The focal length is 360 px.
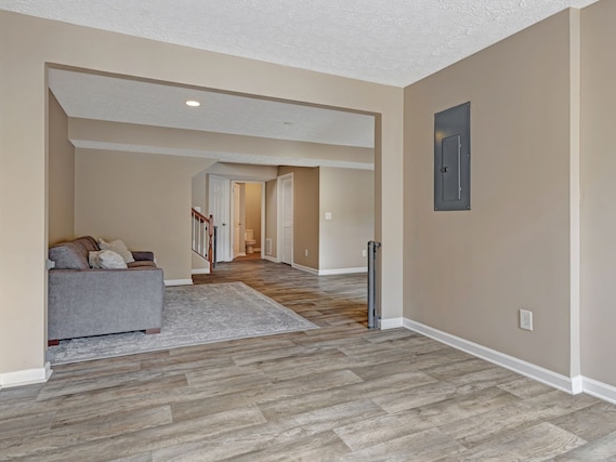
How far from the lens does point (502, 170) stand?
2.65 metres

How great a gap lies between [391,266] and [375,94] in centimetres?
167

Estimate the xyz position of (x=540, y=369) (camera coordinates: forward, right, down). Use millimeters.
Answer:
(2417, 1527, 910)

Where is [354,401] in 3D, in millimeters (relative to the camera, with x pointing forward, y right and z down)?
(2107, 269, 992)

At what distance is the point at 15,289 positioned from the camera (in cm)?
227

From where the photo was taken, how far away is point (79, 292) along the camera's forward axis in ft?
9.98

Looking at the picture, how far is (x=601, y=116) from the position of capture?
7.16 ft

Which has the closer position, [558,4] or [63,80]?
[558,4]

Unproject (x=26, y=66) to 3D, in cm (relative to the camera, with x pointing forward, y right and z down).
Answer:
(229, -182, -106)

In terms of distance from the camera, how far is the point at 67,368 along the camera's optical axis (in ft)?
8.39

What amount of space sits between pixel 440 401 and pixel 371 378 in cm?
46

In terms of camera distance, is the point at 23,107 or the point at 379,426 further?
the point at 23,107

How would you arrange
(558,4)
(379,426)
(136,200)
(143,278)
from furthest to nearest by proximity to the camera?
(136,200)
(143,278)
(558,4)
(379,426)

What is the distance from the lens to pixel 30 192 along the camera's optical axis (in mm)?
2308

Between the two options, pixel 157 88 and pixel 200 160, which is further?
pixel 200 160

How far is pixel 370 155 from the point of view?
6.61 meters

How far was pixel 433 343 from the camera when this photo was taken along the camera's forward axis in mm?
3152

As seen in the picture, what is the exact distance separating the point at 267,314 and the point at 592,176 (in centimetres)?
312

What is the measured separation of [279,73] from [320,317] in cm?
250

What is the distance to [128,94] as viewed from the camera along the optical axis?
12.2ft

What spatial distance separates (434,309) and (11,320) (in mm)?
3210

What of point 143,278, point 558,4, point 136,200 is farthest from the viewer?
point 136,200

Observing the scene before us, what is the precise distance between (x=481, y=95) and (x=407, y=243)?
1.45m
